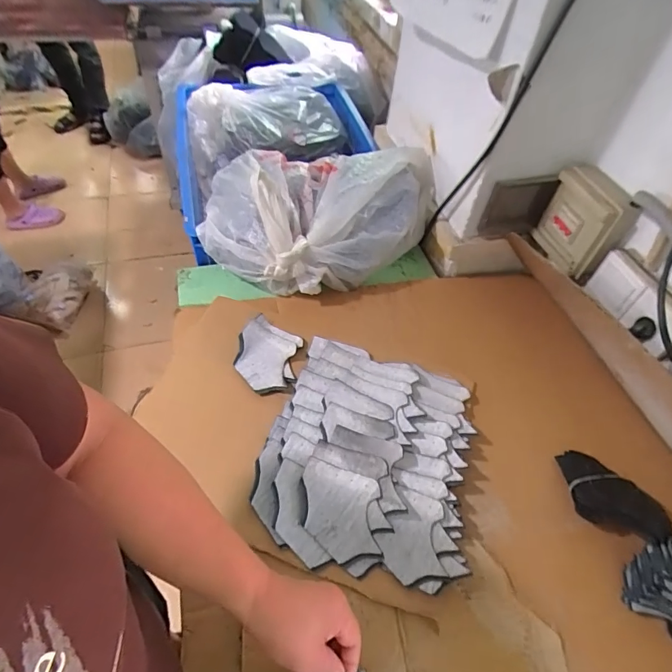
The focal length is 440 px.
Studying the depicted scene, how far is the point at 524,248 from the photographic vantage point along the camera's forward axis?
0.824 meters

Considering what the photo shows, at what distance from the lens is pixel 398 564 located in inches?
21.05

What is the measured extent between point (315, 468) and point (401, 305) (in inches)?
15.28

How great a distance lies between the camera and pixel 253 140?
1.052 meters

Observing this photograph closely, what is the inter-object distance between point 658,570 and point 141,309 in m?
1.748

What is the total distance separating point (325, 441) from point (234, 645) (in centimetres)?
25.8

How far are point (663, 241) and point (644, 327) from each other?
132 millimetres

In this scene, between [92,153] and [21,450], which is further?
[92,153]

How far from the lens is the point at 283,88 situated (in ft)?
3.770

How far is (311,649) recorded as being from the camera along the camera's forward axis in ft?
1.202

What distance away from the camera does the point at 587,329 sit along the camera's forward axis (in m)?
0.771

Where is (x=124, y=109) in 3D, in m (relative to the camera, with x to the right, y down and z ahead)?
(-1.069, -1.146, 2.209)

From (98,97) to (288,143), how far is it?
186.4cm

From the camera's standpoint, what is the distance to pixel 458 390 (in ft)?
2.327

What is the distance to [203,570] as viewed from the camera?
1.183 feet

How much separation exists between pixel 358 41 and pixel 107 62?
148.3cm

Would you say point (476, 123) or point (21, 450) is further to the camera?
point (476, 123)

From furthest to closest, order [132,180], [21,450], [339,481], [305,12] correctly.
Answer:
[132,180]
[305,12]
[339,481]
[21,450]

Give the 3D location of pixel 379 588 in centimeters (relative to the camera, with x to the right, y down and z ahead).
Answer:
(5.2, 30.3, 52.4)

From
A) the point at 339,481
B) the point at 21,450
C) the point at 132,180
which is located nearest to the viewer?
the point at 21,450

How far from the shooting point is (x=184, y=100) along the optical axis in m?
1.063

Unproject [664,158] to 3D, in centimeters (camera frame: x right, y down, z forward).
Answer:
(56.1, -30.2, 74.4)

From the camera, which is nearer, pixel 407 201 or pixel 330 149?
pixel 407 201
